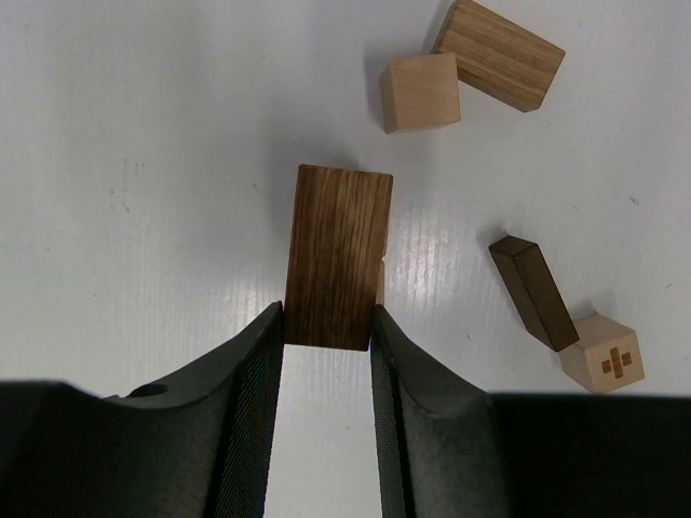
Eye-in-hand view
- If the gripper were directly over the dark bar seen at (532, 291) but should be over the light cube seen at (420, 92), which way should it shift to correct the error, left or right?
= left
- As seen from the camera, a string stretched from the gripper to the brown bar seen at (499, 53) would run in which direction, right or left?
= right
- To close the gap between the light cube seen at (420, 92) and the dark bar seen at (532, 291) by moving only the dark bar seen at (532, 291), which way should the arm slide it in the image, right or left?
= left
- Suppose the image is a map with north at the top. Is the plus-marked cube seen at (603, 360) north of the light cube seen at (420, 92)?
= no
- To push the plus-marked cube seen at (603, 360) away from the brown bar seen at (499, 53), should I put my hand on the left or right side of the plus-marked cube seen at (603, 360), as seen from the camera?
= left
- If the robot must leave behind whichever item appears nearer the top of the photo, which of the plus-marked cube seen at (603, 360) or the brown bar seen at (499, 53) does it take?
= the plus-marked cube
